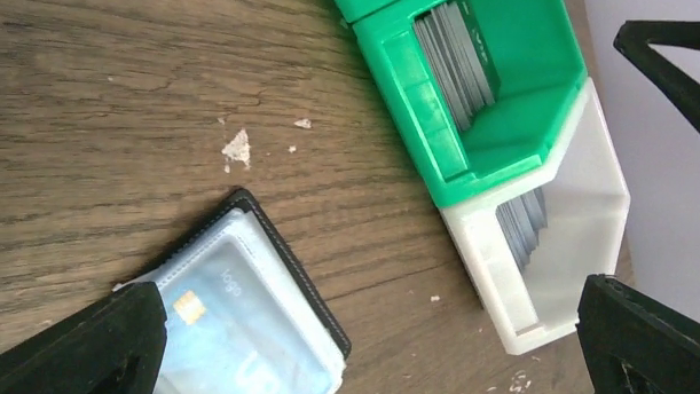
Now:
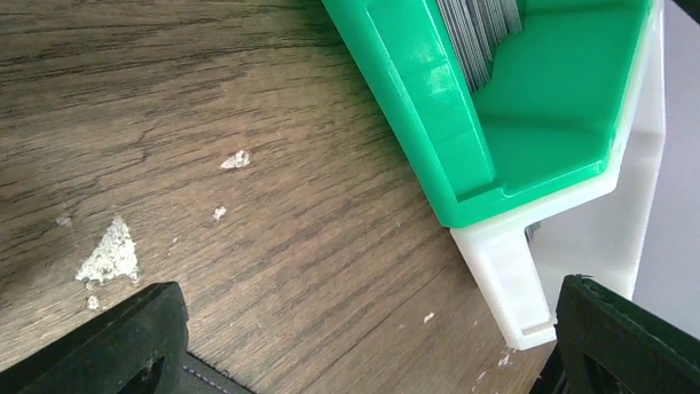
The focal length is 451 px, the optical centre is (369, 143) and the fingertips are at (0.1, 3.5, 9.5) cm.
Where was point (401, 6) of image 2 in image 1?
[401, 45]
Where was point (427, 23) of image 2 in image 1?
[414, 53]
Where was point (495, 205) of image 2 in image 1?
[470, 186]
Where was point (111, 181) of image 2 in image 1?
[243, 110]
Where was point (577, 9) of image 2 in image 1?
[535, 91]
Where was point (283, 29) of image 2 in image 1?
[332, 61]
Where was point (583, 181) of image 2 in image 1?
[529, 170]
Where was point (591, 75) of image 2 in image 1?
[538, 117]
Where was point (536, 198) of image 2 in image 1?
[498, 183]
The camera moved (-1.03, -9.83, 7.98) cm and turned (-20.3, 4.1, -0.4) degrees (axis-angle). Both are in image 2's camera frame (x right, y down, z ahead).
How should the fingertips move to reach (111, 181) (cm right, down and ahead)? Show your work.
Match in image 1: (243, 110)
Lens distortion: small
Without the rotation = (243, 110) rotated by (20.3, -4.1, 0.4) degrees = (194, -67)
Shift in y = -67 - 181 = -248 px
Pixels from centre = -67 - 143 = -210 px
Depth = (focal length × move down - pixels from centre × move ahead) / shift = (451 × (-9.83) - (-210) × 7.98) / (-248) = (-4433.33 - (-1675.8)) / (-248) = -2757.53 / (-248) = 11.1 cm
Right of the camera = (x - centre x) × depth / focal length = (111 - 369) × 11.1 / 451 = -6.3 cm
Down from the camera = (y - centre y) × depth / focal length = (181 - 143) × 11.1 / 451 = 0.9 cm
Offset = (right, down, depth) - fingertips = (-6.3, 0.9, 11.1) - (0.1, 3.5, 9.5) = (-6.4, -2.6, 1.6) cm
Is that point where the fingertips would close? no
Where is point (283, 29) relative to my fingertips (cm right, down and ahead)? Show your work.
Match in image 1: (332, 61)
Lens distortion: small
Without the rotation = (332, 61) rotated by (20.3, -4.1, 0.4) degrees = (292, -126)
Shift in y = -126 - 29 = -155 px
Pixels from centre = -126 - 143 = -269 px
Depth = (focal length × move down - pixels from centre × move ahead) / shift = (451 × (-9.83) - (-269) × 7.98) / (-155) = (-4433.33 - (-2146.62)) / (-155) = -2286.71 / (-155) = 14.8 cm
Right of the camera = (x - centre x) × depth / focal length = (283 - 369) × 14.8 / 451 = -2.8 cm
Down from the camera = (y - centre y) × depth / focal length = (29 - 143) × 14.8 / 451 = -3.7 cm
Offset = (right, down, depth) - fingertips = (-2.8, -3.7, 14.8) - (0.1, 3.5, 9.5) = (-2.9, -7.2, 5.3) cm
Is that point where the fingertips would close? no
